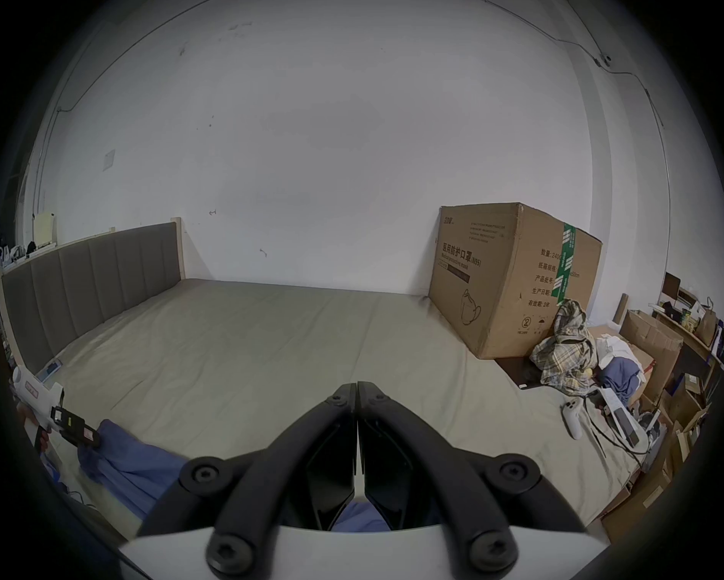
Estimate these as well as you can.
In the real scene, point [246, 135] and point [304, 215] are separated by 58.6 cm, point to point.
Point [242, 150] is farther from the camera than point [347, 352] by 28.8 cm.
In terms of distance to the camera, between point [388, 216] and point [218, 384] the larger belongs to point [388, 216].
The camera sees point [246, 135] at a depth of 86.4 cm.
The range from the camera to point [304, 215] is 102.9 cm.
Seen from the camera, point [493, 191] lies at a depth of 99.3 cm.
